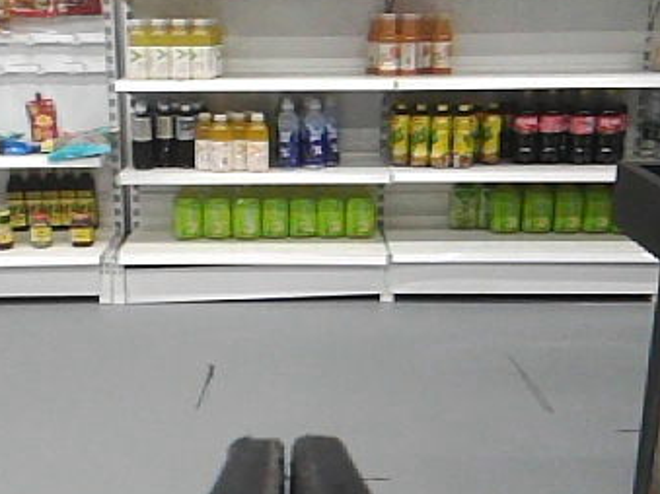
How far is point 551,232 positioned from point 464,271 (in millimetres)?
422

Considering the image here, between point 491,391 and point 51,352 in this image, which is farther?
point 51,352

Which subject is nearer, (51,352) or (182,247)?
(51,352)

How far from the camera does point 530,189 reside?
3305 millimetres

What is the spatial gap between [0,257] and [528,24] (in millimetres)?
1905

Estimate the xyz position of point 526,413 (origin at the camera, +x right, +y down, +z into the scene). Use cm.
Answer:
(47.4, 40.5, 235.6)

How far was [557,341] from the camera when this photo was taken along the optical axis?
2.815 meters

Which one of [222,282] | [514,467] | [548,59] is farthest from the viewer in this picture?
[548,59]

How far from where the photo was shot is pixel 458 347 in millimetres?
2771

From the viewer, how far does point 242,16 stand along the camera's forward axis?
3.245 m

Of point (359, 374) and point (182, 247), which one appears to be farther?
point (182, 247)

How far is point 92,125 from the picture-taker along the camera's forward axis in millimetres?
3366

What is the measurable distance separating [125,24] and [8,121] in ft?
1.799

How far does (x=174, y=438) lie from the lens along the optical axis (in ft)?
7.169

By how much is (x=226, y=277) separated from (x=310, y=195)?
0.416 meters

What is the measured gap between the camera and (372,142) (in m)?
3.407

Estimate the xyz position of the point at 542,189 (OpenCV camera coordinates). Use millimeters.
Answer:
(714, -193, 3304)

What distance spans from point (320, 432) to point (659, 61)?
1800 millimetres

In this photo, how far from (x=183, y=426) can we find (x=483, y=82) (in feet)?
4.879

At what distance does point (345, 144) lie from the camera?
3405mm

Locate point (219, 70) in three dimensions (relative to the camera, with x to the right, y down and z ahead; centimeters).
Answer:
(-36.2, -57.1, 312.4)

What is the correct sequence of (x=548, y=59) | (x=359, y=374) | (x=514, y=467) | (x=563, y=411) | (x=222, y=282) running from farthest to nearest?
1. (x=548, y=59)
2. (x=222, y=282)
3. (x=359, y=374)
4. (x=563, y=411)
5. (x=514, y=467)

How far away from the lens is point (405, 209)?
3.460 m
